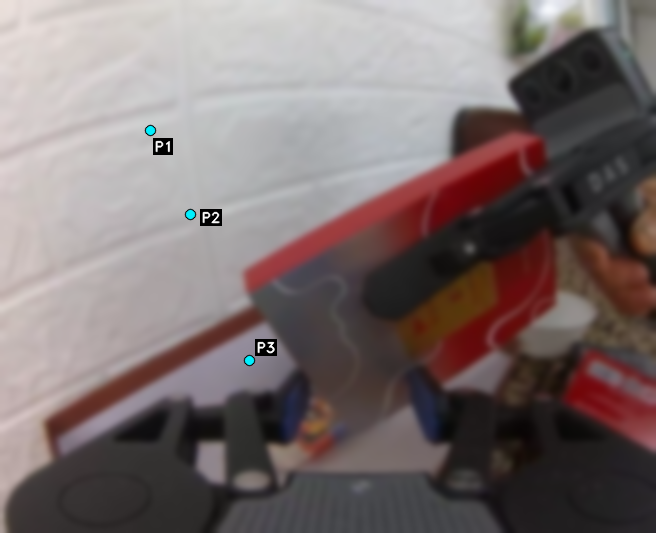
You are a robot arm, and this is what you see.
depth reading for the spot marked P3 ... 277mm
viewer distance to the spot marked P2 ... 219mm
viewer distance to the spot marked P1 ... 184mm
